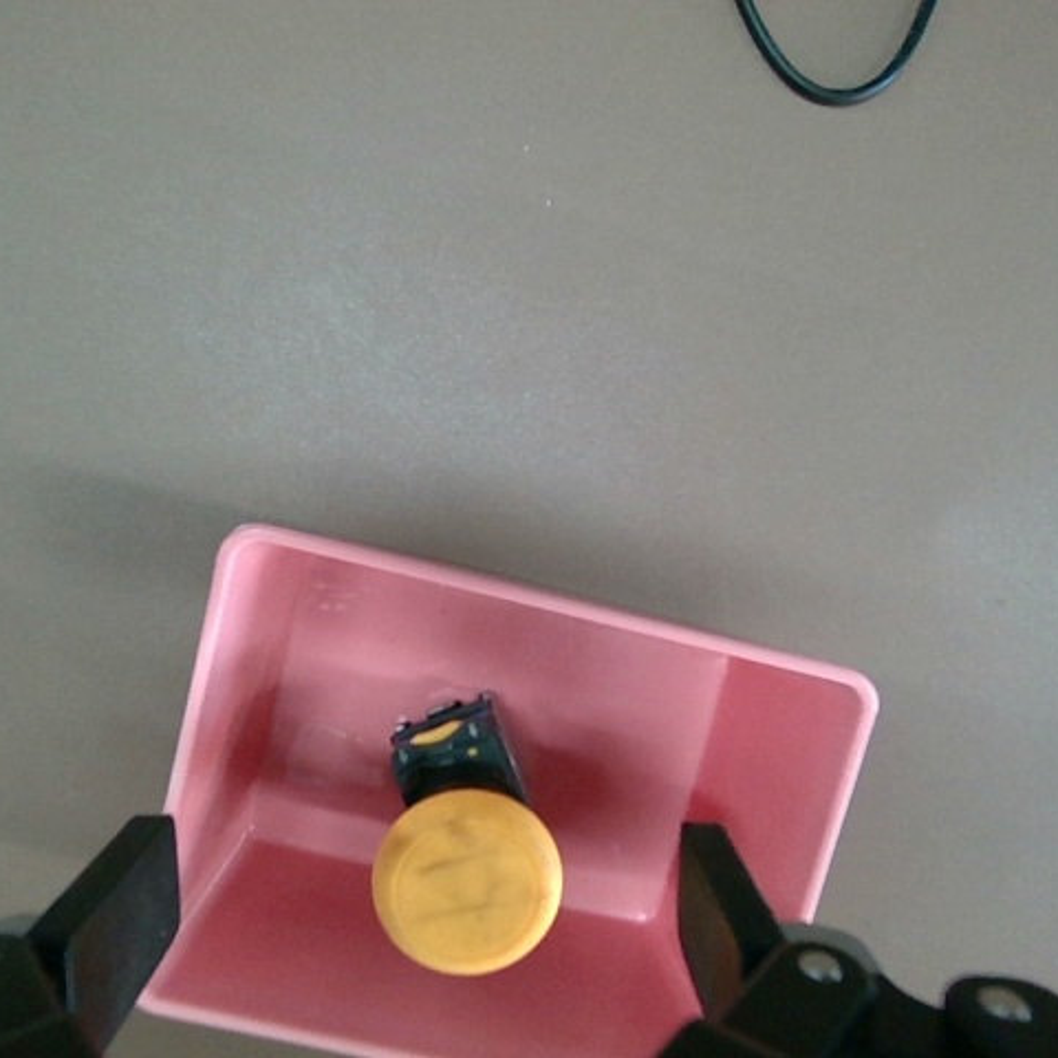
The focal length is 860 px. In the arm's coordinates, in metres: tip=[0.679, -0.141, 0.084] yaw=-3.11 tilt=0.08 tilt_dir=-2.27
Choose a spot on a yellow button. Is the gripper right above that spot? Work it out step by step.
Yellow button: at (470, 871)
Spot straight below the gripper: (436, 822)
Error right in the picture ≈ 0.007 m
Error up in the picture ≈ -0.009 m
Picture right, in the arm's axes = (cos(yaw), sin(yaw)) = (cos(-3.11), sin(-3.11)) = (-1.000, -0.032)
Picture up, in the arm's axes = (-sin(yaw), cos(yaw)) = (0.032, -1.000)
Move = error right × picture right + error up × picture up = 0.007 × (-1.000, -0.032) + (-0.009) × (0.032, -1.000) = (-0.007, 0.009) m
New position = tip + move = (0.679, -0.141) + (-0.007, 0.009) = (0.672, -0.132) m
Distance to move = √((-0.007)² + 0.009²) = 0.011 m
Lined up (within 0.02 m)? 0.011 < 0.02, so yes
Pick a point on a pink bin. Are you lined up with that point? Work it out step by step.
Pink bin: at (646, 726)
Spot straight below the gripper: (436, 822)
Error right in the picture ≈ 0.062 m
Error up in the picture ≈ -0.004 m
Picture right, in the arm's axes = (cos(yaw), sin(yaw)) = (cos(-3.11), sin(-3.11)) = (-1.000, -0.032)
Picture up, in the arm's axes = (-sin(yaw), cos(yaw)) = (0.032, -1.000)
Move = error right × picture right + error up × picture up = 0.062 × (-1.000, -0.032) + (-0.004) × (0.032, -1.000) = (-0.062, 0.002) m
New position = tip + move = (0.679, -0.141) + (-0.062, 0.002) = (0.617, -0.139) m
Distance to move = √((-0.062)² + 0.002²) = 0.062 m
Lined up (within 0.02 m)? 0.062 ≥ 0.02, so no
